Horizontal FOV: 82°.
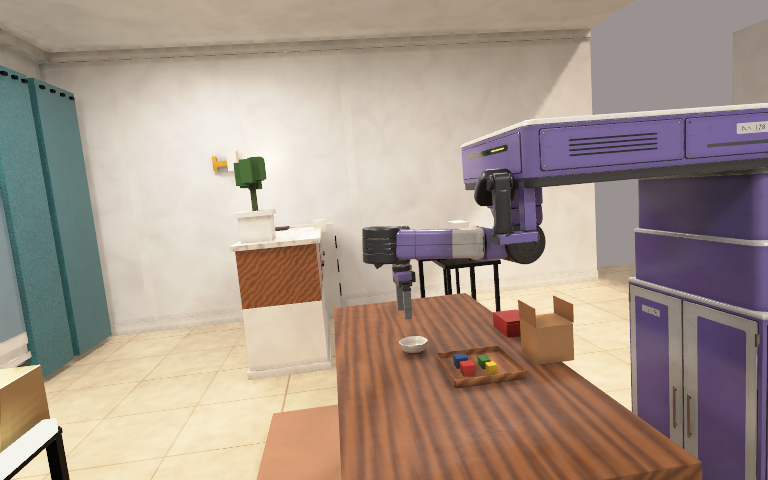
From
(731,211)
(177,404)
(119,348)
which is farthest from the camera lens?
(119,348)

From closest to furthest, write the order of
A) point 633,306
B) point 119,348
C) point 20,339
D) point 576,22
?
point 633,306
point 20,339
point 119,348
point 576,22

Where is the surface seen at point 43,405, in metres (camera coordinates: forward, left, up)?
(0.600, 0.464, -0.226)

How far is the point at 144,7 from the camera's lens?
371.1cm

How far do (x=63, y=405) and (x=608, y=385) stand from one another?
3.799 m

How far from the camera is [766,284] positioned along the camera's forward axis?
1087 mm

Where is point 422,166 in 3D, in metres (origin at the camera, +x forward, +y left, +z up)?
(5.161, -0.451, 0.861)

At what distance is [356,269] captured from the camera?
17.020 ft

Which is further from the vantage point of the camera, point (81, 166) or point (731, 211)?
point (81, 166)

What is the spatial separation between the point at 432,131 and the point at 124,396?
394.7 centimetres

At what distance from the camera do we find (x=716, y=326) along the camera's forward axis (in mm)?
1209

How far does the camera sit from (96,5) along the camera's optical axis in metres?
3.603

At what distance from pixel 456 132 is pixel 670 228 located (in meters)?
4.000

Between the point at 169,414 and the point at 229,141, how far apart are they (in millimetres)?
2982

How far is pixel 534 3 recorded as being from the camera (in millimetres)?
4335

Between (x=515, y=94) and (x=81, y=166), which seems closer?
(x=81, y=166)

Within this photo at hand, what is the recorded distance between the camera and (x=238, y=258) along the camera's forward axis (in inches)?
129.78

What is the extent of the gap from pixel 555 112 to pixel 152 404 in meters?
5.069

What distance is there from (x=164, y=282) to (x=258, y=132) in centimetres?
198.0

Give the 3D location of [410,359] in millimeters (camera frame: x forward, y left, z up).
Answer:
(1494, -90, -405)

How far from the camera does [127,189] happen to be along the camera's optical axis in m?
4.784

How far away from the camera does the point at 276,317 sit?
11.078 feet

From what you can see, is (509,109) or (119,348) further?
(509,109)
